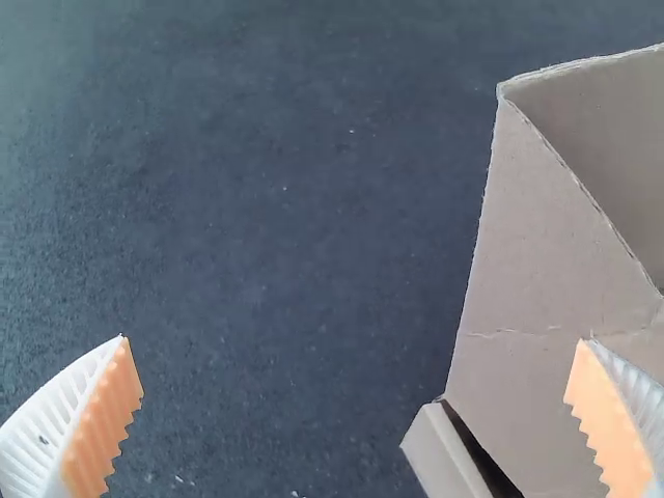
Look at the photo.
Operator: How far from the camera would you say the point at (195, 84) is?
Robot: Its depth is about 0.381 metres.
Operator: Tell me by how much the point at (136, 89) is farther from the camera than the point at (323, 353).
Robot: My estimate is 0.091 metres.
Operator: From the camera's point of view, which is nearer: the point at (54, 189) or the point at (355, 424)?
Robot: The point at (355, 424) is closer.
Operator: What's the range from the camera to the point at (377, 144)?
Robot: Roughly 0.357 metres.
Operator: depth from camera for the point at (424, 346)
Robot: Roughly 0.293 metres.
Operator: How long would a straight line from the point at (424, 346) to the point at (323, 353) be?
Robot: Somewhere around 0.052 metres.
